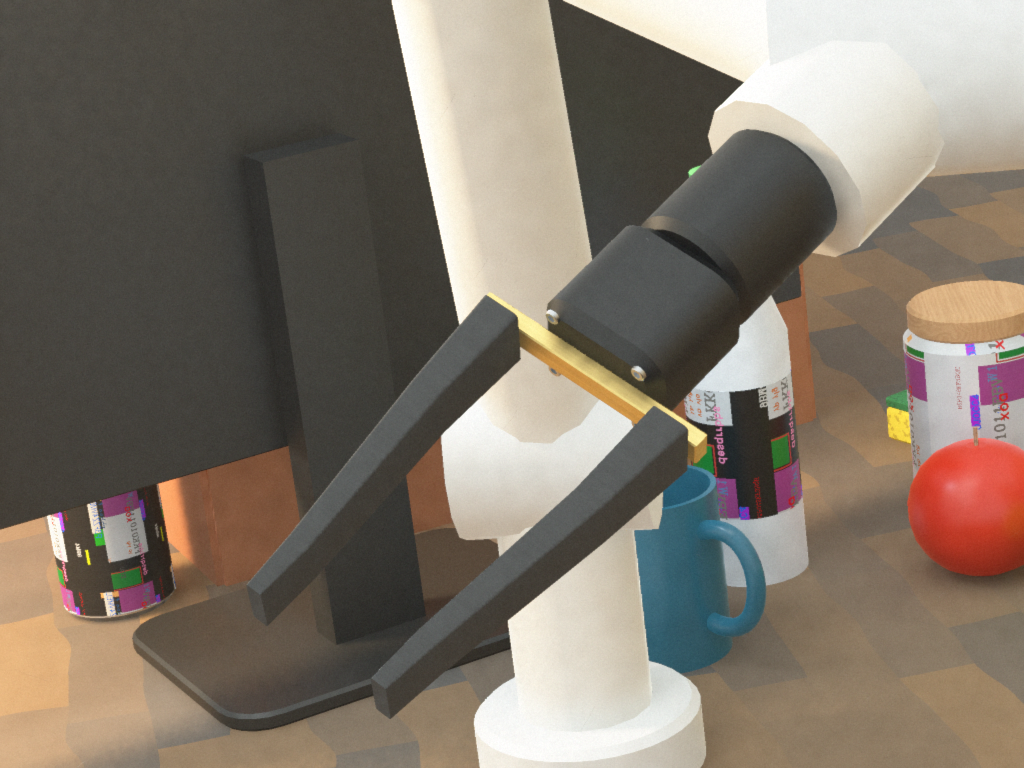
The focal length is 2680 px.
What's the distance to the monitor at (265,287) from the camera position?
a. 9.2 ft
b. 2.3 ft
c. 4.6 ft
c

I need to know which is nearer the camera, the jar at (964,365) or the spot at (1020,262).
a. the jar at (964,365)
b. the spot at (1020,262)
a

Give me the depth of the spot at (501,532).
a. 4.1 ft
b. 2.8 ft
a

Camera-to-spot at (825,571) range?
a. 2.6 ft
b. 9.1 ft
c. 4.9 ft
c

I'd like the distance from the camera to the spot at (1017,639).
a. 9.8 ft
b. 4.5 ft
b

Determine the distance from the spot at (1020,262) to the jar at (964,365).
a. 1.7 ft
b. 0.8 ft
a

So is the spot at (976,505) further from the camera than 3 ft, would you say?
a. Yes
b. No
a

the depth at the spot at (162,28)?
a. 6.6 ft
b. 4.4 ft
b

